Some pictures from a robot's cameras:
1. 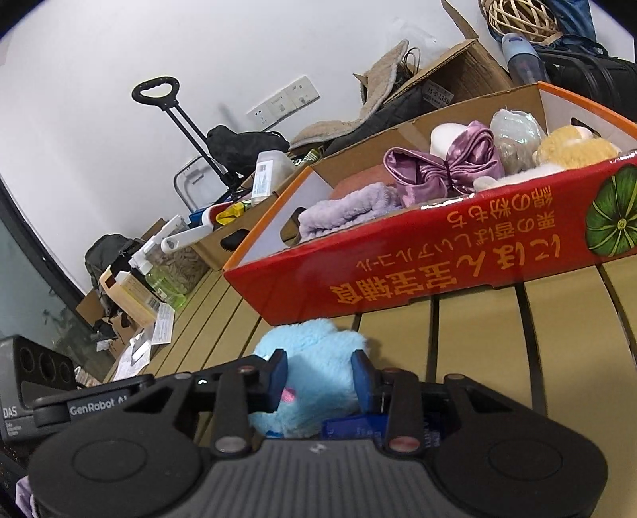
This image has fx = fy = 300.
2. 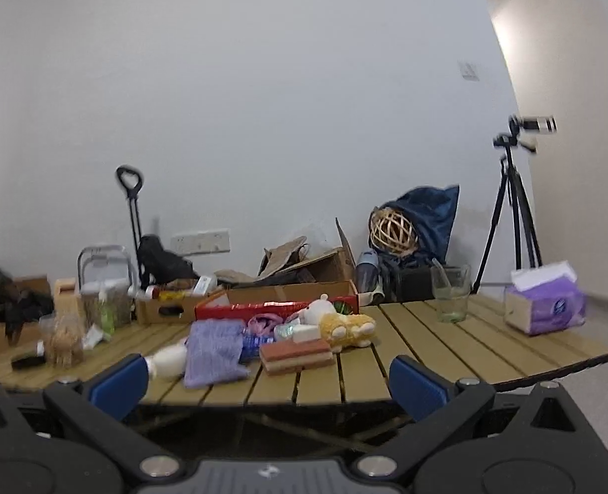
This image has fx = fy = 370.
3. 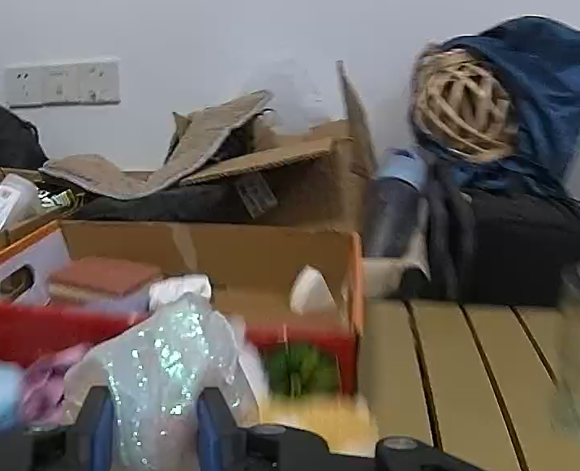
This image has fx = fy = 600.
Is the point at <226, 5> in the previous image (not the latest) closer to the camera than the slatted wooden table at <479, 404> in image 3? No
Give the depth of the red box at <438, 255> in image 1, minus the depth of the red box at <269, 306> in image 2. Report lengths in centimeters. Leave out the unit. -55.7
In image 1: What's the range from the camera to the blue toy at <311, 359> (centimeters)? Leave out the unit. 14.5
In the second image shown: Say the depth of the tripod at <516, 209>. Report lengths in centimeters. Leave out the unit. 118.6
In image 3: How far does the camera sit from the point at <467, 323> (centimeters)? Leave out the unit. 57.2
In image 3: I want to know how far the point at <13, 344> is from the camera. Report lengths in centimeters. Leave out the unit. 41.7
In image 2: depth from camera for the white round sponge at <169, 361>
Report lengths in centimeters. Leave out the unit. 51.3
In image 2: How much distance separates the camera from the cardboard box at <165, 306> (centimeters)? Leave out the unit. 89.3
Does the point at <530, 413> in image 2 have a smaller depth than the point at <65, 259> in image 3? Yes
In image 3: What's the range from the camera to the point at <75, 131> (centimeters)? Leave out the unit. 117.1
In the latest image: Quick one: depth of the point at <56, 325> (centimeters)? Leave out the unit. 40.7
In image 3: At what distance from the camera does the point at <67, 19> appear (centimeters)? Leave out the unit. 110.4
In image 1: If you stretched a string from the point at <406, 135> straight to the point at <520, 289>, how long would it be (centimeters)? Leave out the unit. 23.9
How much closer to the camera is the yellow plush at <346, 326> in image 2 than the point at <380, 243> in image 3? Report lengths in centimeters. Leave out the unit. 14.9
